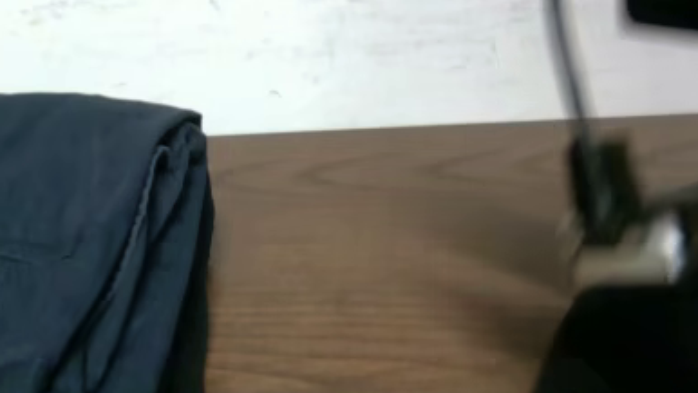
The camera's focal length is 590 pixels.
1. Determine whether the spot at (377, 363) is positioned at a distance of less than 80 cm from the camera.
yes
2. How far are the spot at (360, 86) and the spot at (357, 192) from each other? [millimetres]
distance from the spot at (360, 86) to the spot at (357, 192) is roughly 154 mm
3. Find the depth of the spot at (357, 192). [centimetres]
In camera coordinates, the spot at (357, 192) has a depth of 50.8 cm.
